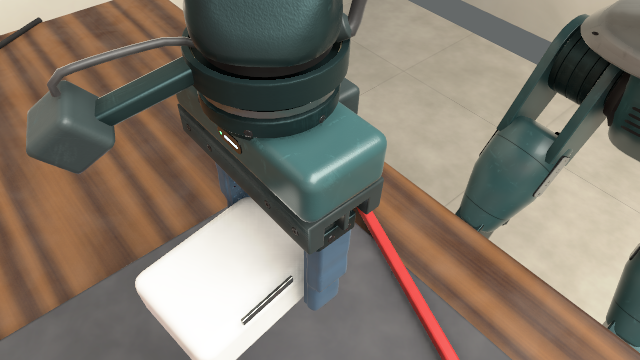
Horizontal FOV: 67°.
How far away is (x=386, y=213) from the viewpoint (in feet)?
1.881

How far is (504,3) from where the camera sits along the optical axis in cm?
235.4

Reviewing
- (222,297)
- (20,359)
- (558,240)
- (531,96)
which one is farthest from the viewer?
(558,240)

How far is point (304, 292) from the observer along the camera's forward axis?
0.938 feet

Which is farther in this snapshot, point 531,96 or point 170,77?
point 531,96

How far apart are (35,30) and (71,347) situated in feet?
2.066

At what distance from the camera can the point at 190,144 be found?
647 mm

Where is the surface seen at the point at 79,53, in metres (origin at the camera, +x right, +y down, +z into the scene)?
(-0.395, -0.208, 0.789)

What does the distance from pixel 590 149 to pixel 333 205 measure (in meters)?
1.854

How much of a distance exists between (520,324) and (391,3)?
2.281 metres

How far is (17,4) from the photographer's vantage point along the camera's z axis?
3.850 feet

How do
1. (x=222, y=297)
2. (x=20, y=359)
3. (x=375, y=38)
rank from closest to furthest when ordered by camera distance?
(x=222, y=297), (x=20, y=359), (x=375, y=38)

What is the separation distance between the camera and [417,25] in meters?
2.346

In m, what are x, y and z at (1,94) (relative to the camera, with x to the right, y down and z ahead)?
(-0.472, -0.127, 0.711)

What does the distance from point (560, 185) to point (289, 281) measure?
5.291ft

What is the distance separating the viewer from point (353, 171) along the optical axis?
7.78 inches

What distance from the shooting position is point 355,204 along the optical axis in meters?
0.218

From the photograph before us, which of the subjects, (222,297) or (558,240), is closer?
(222,297)

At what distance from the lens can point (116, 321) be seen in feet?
1.506

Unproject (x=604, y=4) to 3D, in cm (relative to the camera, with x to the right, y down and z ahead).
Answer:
(119.4, -73.7, 201.3)

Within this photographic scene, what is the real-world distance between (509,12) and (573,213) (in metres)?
1.233

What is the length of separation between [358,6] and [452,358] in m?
0.347

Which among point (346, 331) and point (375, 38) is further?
point (375, 38)
